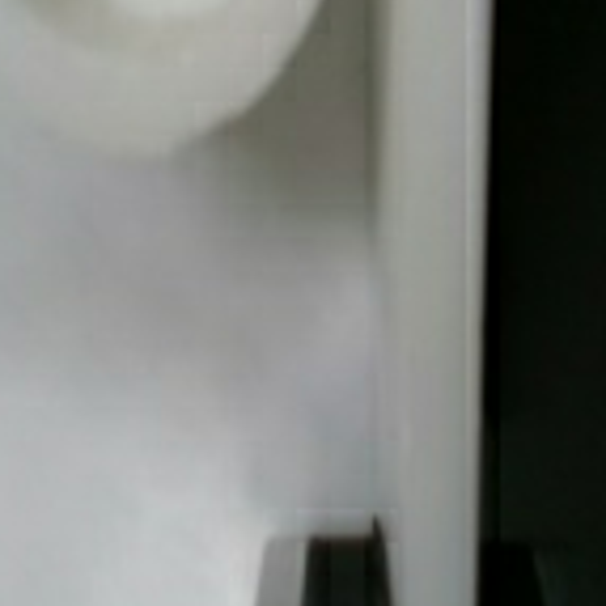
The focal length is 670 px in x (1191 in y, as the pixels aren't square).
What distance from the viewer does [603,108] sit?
0.087 metres

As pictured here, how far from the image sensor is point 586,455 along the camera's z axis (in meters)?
0.100

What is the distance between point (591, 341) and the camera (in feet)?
0.313

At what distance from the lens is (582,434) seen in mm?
99
